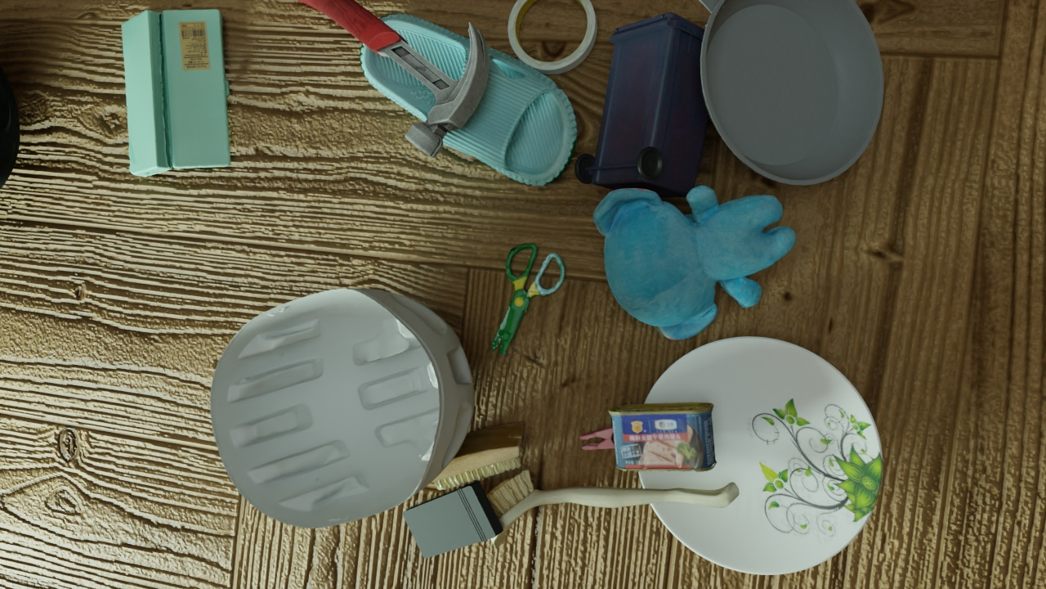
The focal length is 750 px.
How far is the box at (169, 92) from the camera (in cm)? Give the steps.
Opposite edges: (172, 10), (181, 169)
Physical size across the line of sight ≈ 18.8 cm
Apparent size = √((181 - 172)² + (169 - 10)²) = 159 px
Distance = focal length × physical size / apparent size = 750 × 18.8 / 159 = 88.7 cm
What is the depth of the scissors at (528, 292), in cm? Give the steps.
Opposite edges: (523, 244), (503, 355)
Physical size across the line of sight ≈ 12.2 cm
Apparent size = √((523 - 503)² + (355 - 244)²) = 113 px
Distance = focal length × physical size / apparent size = 750 × 12.2 / 113 = 81.0 cm
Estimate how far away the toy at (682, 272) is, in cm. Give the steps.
Opposite edges: (601, 234), (796, 234)
Physical size across the line of sight ≈ 18.8 cm
Apparent size = 796 - 601 = 195 px
Distance = focal length × physical size / apparent size = 750 × 18.8 / 195 = 72.3 cm
